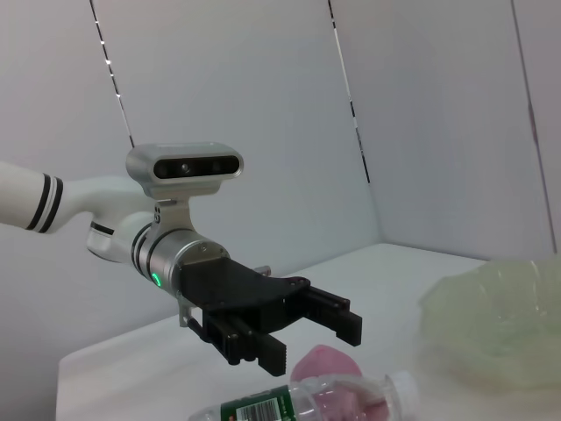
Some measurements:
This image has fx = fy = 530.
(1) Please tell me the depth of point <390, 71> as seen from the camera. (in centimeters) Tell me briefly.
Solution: Point <390, 71> appears at a camera distance of 85.0 cm.
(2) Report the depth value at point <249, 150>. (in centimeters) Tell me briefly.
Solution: From the viewpoint of this photo, point <249, 150> is 93.6 cm away.
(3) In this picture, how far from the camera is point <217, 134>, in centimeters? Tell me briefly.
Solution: Measured from the camera, point <217, 134> is 91.5 cm away.
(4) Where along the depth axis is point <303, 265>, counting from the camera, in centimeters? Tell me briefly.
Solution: The depth of point <303, 265> is 99.0 cm.
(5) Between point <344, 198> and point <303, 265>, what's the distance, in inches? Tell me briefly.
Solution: Measured point to point, point <344, 198> and point <303, 265> are 5.8 in apart.
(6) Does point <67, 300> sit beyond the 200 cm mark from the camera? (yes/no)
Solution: No
